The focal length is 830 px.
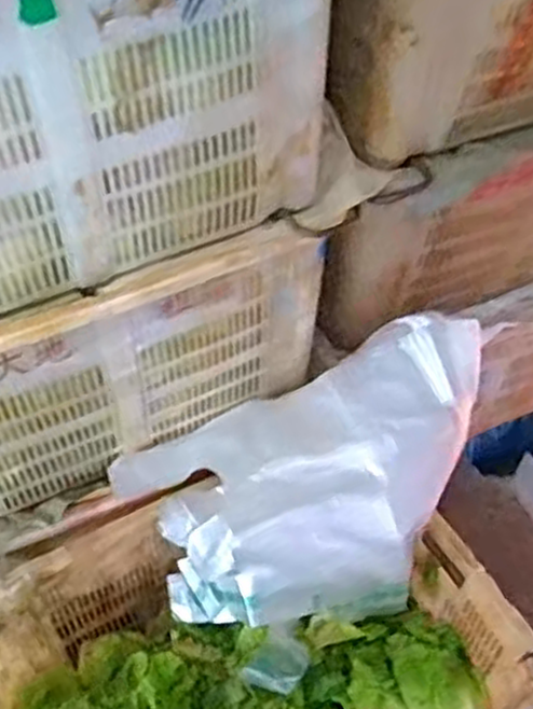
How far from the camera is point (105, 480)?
1166mm

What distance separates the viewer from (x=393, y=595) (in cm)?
109.8

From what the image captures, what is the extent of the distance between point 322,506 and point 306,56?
0.517m

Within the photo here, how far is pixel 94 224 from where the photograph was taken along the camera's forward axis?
0.900 m

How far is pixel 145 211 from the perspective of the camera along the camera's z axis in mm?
923

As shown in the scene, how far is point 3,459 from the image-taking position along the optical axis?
3.483 feet

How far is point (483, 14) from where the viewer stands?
0.992m

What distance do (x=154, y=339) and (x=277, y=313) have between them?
0.177 m

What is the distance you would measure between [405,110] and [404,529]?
51.2 centimetres

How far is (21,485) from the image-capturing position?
111.2 centimetres

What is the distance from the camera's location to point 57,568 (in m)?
1.090

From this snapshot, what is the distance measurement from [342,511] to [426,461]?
0.135 meters

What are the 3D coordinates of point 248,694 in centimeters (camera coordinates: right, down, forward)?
(-2.4, 46.9, 107.6)

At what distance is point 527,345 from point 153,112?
0.847m

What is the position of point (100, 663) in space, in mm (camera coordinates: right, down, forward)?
(-248, 463, 1173)

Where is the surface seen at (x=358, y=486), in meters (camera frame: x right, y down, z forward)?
(0.120, 0.177, 1.071)

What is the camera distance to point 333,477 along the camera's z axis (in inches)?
42.69

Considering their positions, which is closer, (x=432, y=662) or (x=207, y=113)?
(x=207, y=113)

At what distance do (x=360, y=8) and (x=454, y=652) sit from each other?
820mm
